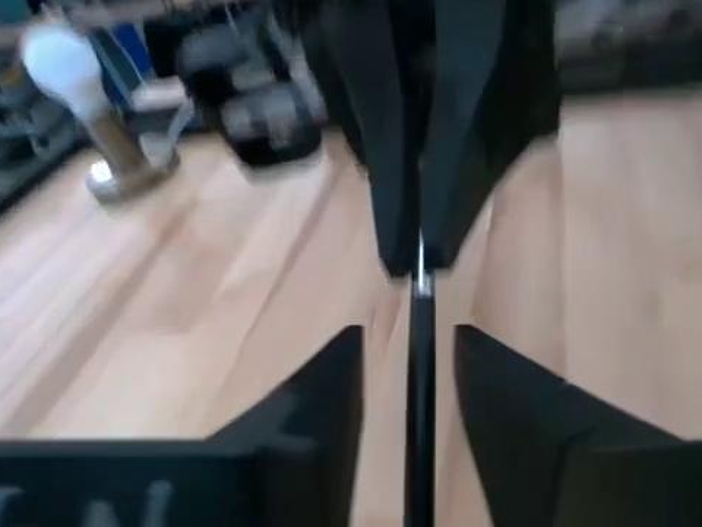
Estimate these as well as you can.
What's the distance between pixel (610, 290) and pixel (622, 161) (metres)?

I'd say 0.126 m.

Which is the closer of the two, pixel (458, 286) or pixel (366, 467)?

Pixel (366, 467) sits closer.

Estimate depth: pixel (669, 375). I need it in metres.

Depth: 0.209 m.

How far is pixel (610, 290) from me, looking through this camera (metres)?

0.251 m, roughly.

